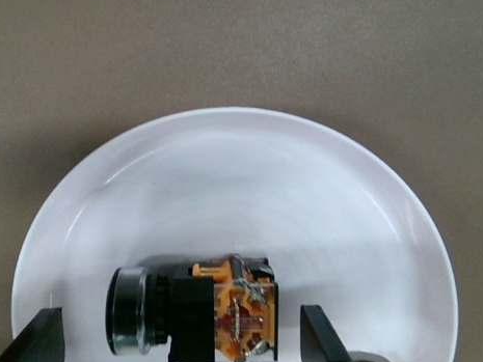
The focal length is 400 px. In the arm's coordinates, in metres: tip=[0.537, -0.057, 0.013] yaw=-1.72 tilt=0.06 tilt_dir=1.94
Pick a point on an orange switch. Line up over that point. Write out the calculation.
Orange switch: pixel (190, 319)
Going straight down, the gripper lands at: (181, 313)
Gap right in the picture ≈ 0.005 m
Gap up in the picture ≈ 0.001 m
Picture right, in the arm's axes = (cos(yaw), sin(yaw)) = (cos(-1.72), sin(-1.72)) = (-0.149, -0.989)
Picture up, in the arm's axes = (-sin(yaw), cos(yaw)) = (0.989, -0.149)
Move = gap right × picture right + gap up × picture up = 0.005 × (-0.149, -0.989) + 0.001 × (0.989, -0.149) = (0.000, -0.005) m
Goal = tip + move = (0.537, -0.057) + (0.000, -0.005) = (0.537, -0.062) m
Distance to move = √(0.000² + (-0.005)²) = 0.005 m
Lined up to begin with (within 0.02 m)? 0.005 < 0.02, so yes
